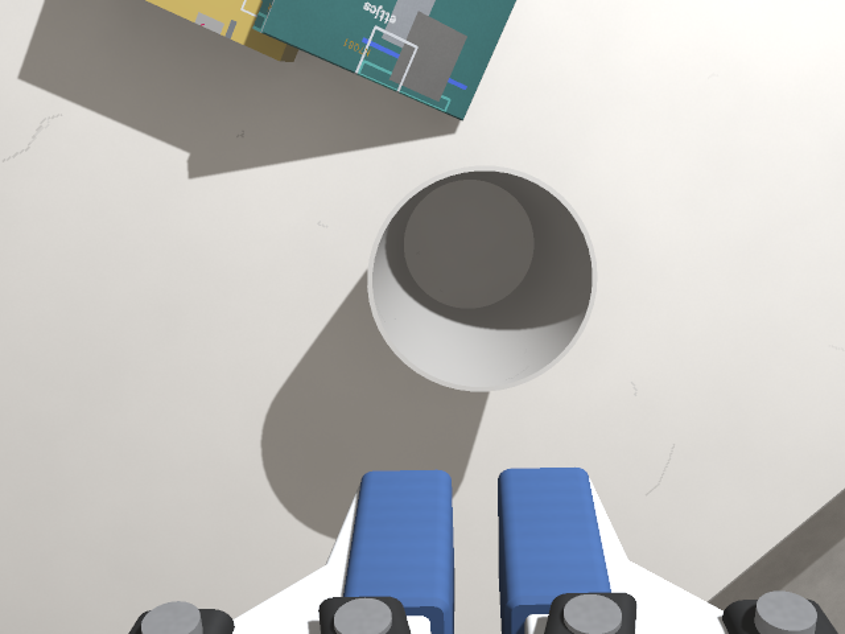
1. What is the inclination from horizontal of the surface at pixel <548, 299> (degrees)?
82
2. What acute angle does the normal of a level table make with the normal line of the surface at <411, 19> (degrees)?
36
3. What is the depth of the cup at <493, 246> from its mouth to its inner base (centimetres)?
5.8
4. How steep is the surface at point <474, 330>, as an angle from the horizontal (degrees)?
81
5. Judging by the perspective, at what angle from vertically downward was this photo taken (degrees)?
14
